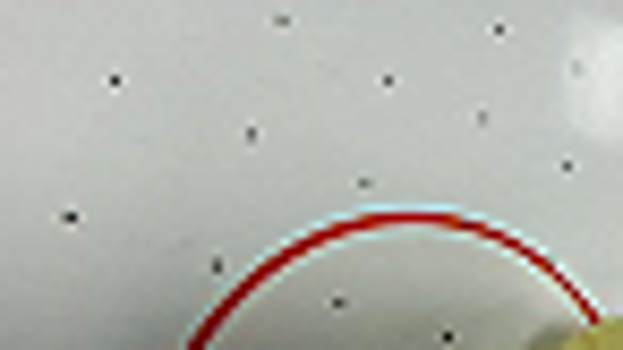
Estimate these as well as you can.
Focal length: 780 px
For this image, is point x=413, y=303 less than 300 mm away from the camera? True or false? -> true
what is distance of point x=98, y=149 to the camera
[millimetres] -> Looks like 140 mm.
Camera distance of point x=157, y=285? [millimetres] -> Looks like 138 mm.
camera to point x=38, y=217 distance pls
[millimetres] -> Roughly 133 mm.
Quick one: depth of point x=456, y=64? [millimetres] -> It's 177 mm away.
At what distance from the camera does point x=576, y=123 appear? [millimetres] -> Roughly 188 mm.
